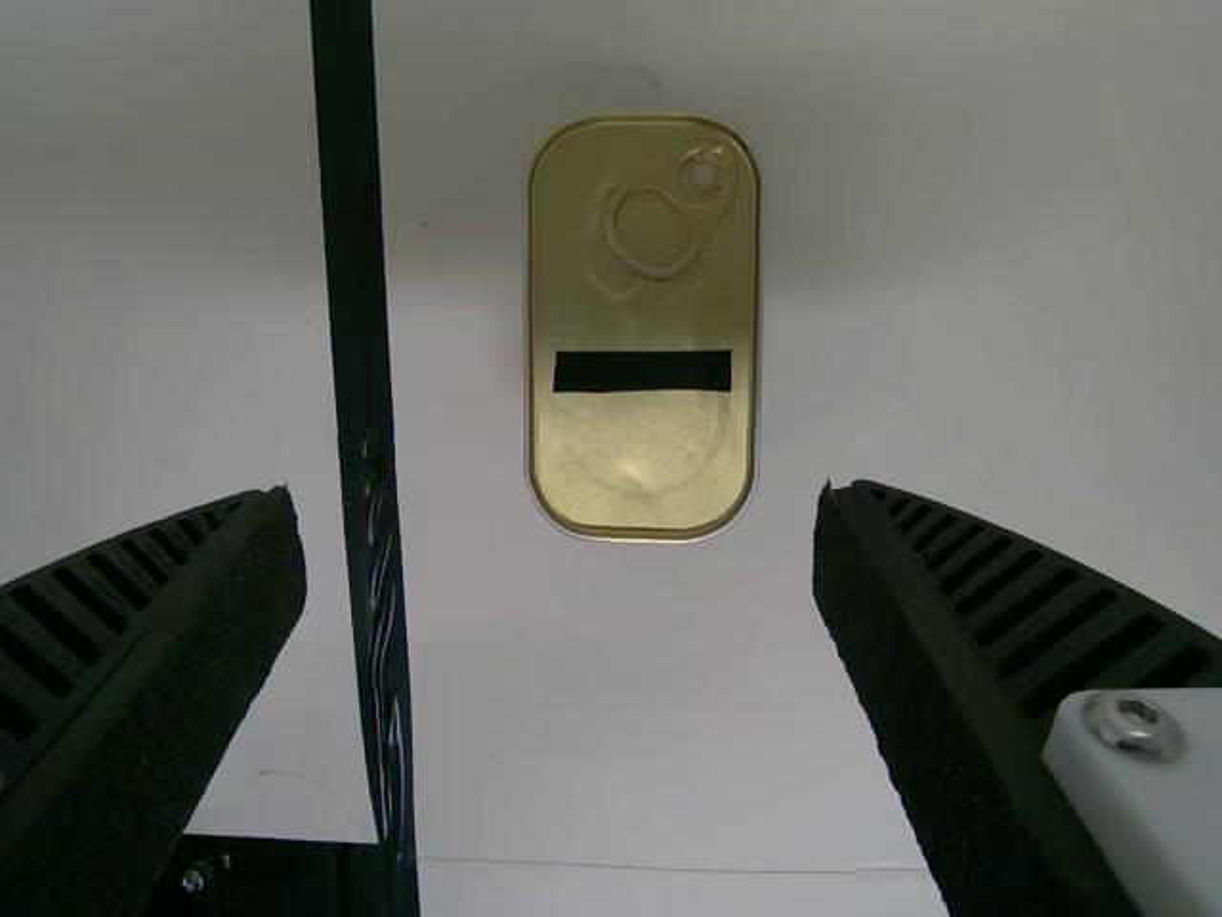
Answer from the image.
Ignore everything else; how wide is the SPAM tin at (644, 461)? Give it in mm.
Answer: approx. 55 millimetres
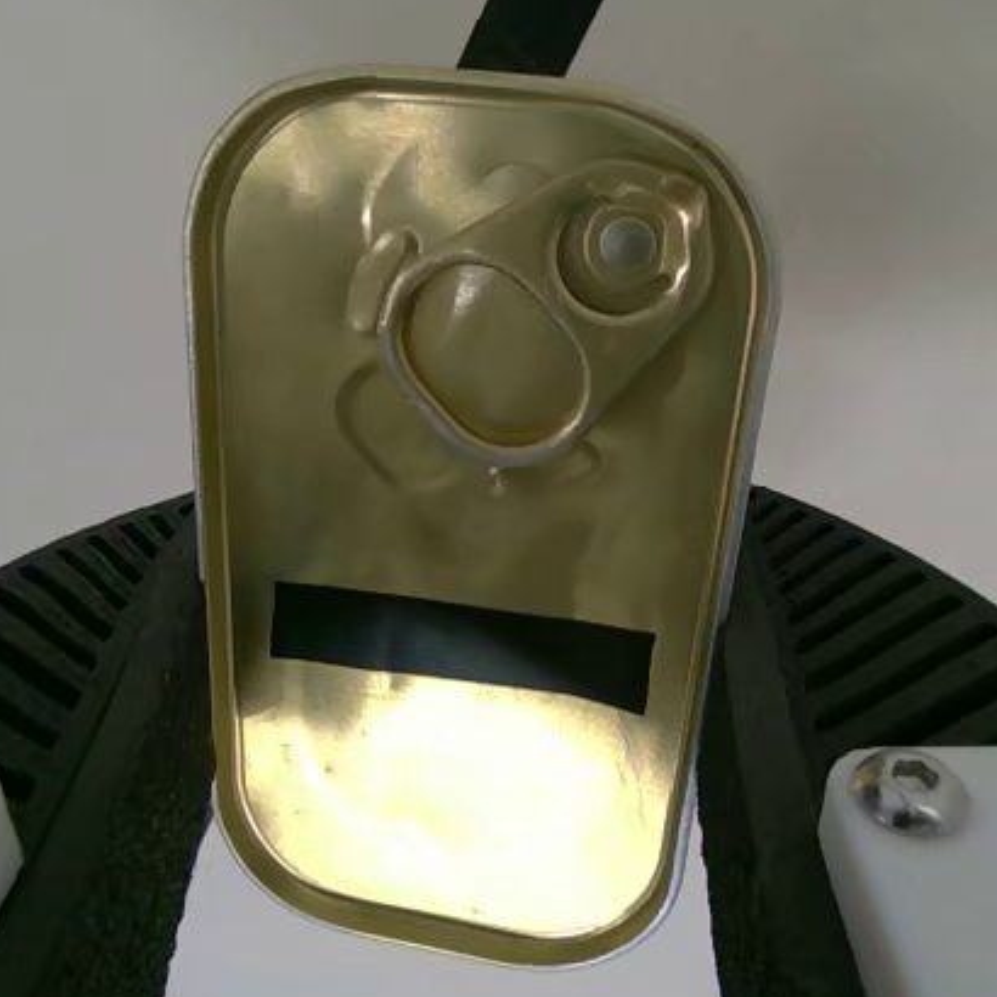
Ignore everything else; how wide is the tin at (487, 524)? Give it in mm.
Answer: approx. 53 millimetres
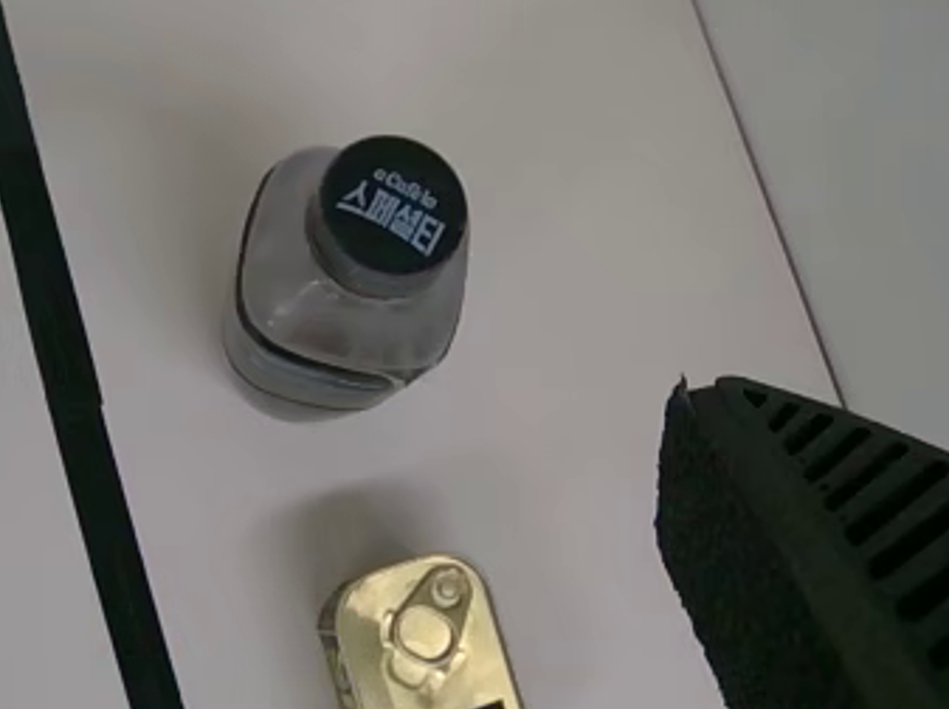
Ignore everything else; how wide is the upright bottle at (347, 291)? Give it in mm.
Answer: approx. 65 millimetres
